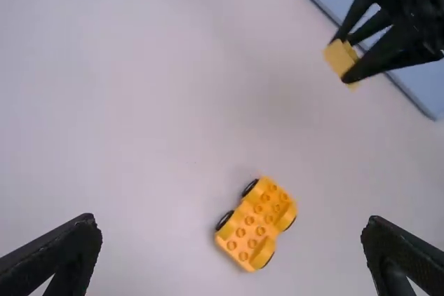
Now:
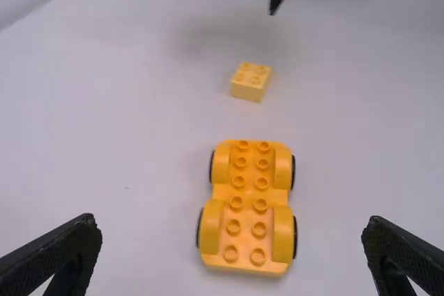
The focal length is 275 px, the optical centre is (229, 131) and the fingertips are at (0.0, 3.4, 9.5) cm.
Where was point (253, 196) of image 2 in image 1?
[260, 222]
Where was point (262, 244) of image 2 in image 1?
[249, 251]
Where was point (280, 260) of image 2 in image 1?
[253, 265]
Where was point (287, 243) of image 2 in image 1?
[263, 261]
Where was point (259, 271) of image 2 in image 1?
[239, 262]
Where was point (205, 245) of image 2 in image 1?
[222, 232]
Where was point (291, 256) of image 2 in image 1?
[260, 267]
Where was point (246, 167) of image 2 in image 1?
[267, 203]
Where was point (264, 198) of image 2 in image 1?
[265, 228]
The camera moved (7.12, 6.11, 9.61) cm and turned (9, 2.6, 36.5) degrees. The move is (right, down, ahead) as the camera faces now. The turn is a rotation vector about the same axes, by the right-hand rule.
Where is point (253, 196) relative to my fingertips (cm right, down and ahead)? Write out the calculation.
In image 1: (260, 222)
Lens distortion: small
With the camera's turn undone = (260, 222) rotated by (-9, -2.6, -36.5) degrees = (314, 234)
Shift in x = 314 − 253 = 61 px
Pixels from centre = 314 − 229 = 85 px
Depth = (focal length × move right − pixels from centre × move ahead) ÷ shift = (275 × 7.12 − 85 × 9.61) ÷ 61 = (1958 − 816.85) ÷ 61 = 1141.15 ÷ 61 = 18.7 cm
Right of the camera = (x − centre x) × depth ÷ focal length = (253 − 229) × 18.7 ÷ 275 = 1.6 cm
Down from the camera = (y − centre y) × depth ÷ focal length = (196 − 131) × 18.7 ÷ 275 = 4.4 cm
Offset = (right, down, depth) − fingertips = (1.6, 4.4, 18.7) − (0.0, 3.4, 9.5) = (1.6, 1.0, 9.2) cm
Between the fingers? no
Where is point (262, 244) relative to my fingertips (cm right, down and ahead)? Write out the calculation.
In image 1: (249, 251)
Lens distortion: small
With the camera's turn undone = (249, 251) rotated by (-9, -2.6, -36.5) degrees = (324, 267)
Shift in x = 324 − 262 = 62 px
Pixels from centre = 324 − 229 = 95 px
Depth = (focal length × move right − pixels from centre × move ahead) ÷ shift = (275 × 7.12 − 95 × 9.61) ÷ 62 = (1958 − 912.95) ÷ 62 = 1045.05 ÷ 62 = 16.9 cm
Right of the camera = (x − centre x) × depth ÷ focal length = (262 − 229) × 16.9 ÷ 275 = 2.0 cm
Down from the camera = (y − centre y) × depth ÷ focal length = (244 − 131) × 16.9 ÷ 275 = 6.9 cm
Offset = (right, down, depth) − fingertips = (2.0, 6.9, 16.9) − (0.0, 3.4, 9.5) = (2.0, 3.5, 7.4) cm
Between the fingers? no
